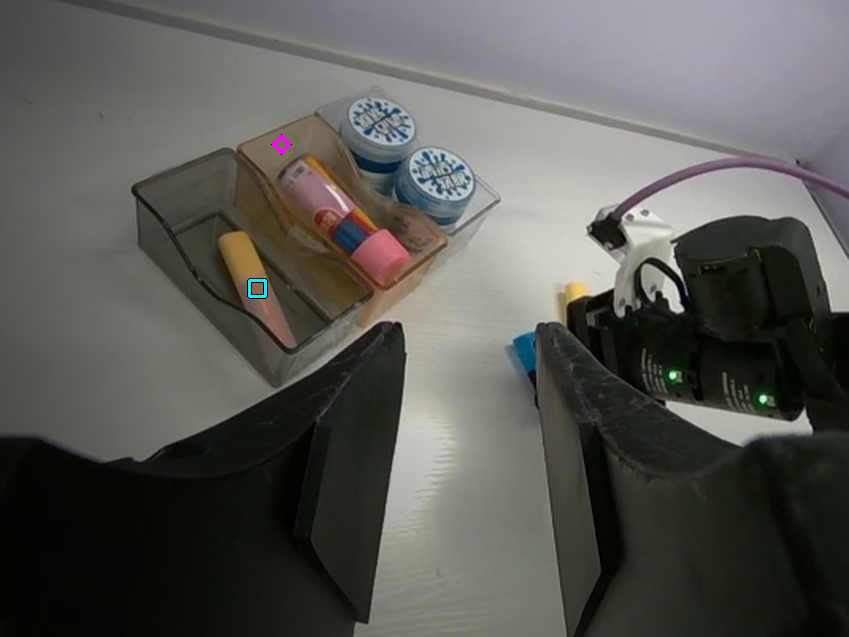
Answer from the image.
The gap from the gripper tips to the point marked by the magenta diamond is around 39.9 cm.
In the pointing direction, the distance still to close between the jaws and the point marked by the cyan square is 19.2 cm.
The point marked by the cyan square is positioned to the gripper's left.
